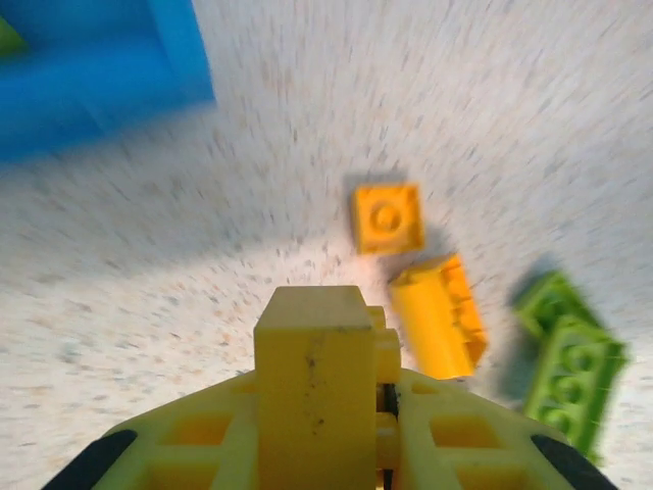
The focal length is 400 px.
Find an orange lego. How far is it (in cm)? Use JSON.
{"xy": [389, 227], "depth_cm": 18.7}
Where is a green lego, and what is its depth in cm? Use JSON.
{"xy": [582, 361], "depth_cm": 19.1}
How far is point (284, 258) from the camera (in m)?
0.187
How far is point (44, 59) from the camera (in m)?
0.120
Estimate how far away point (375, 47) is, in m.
0.203
